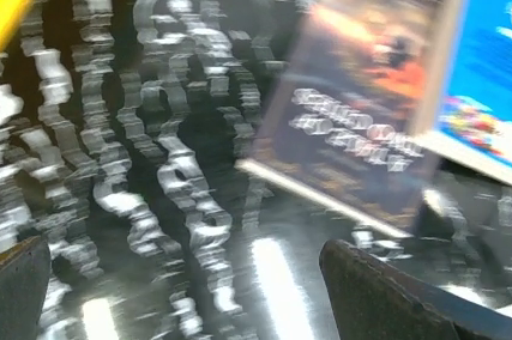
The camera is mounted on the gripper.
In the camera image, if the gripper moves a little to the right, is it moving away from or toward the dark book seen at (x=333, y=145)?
toward
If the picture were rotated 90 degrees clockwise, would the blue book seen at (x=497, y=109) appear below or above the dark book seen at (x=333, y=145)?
below
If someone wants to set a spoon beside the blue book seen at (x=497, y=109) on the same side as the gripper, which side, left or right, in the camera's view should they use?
left
